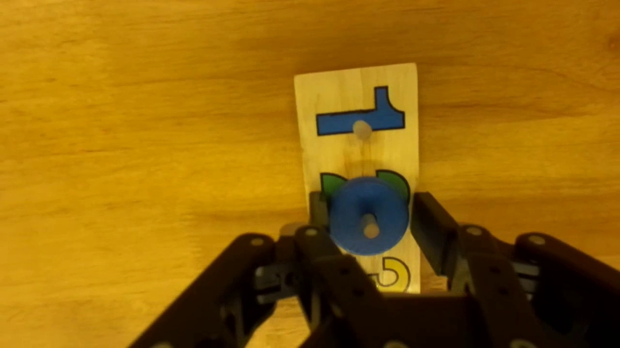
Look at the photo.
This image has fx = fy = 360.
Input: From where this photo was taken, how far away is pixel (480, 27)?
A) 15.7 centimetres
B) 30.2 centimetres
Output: A
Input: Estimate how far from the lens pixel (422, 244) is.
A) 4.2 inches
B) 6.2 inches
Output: B
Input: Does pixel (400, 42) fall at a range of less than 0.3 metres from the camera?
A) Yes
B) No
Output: A
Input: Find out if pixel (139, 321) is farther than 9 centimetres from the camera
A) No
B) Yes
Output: B
